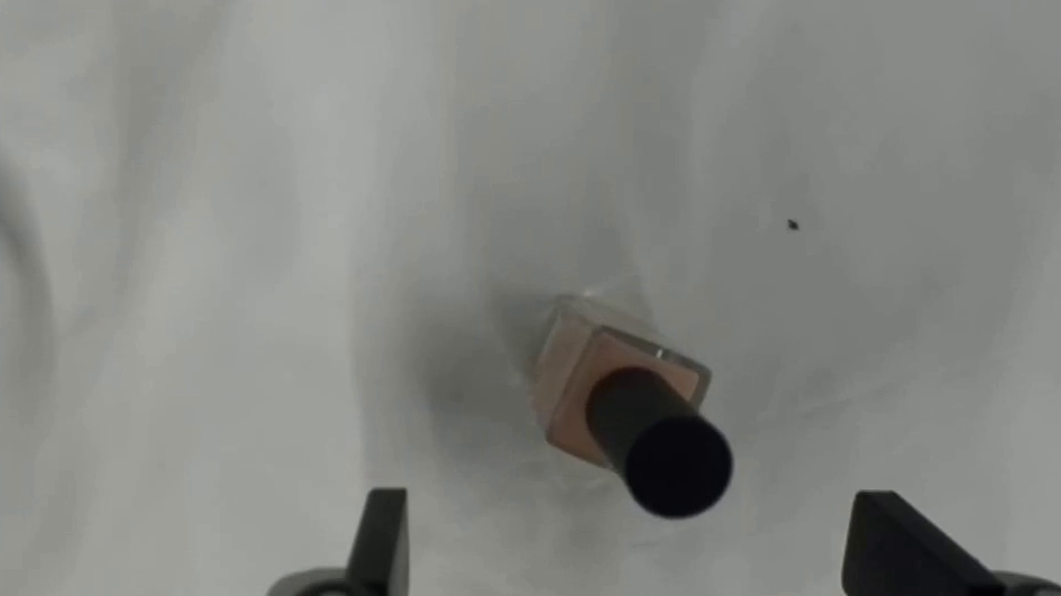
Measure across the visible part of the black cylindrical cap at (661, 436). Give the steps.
Real size ≈ 1.6 cm
Endpoints: (622, 476), (692, 406)
Apparent size = sqrt((692 - 622)^2 + (476 - 406)^2) = 99 px
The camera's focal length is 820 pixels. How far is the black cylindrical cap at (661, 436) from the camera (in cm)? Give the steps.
Depth = focal length * real size / apparent size = 820 * 1.6 / 99 = 13.3 cm
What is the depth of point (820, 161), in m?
0.20
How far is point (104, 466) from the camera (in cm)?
20.9
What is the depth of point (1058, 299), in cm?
20.7
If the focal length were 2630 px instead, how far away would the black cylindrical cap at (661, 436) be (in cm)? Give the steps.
Depth = focal length * real size / apparent size = 2630 * 1.6 / 99 = 42.5 cm
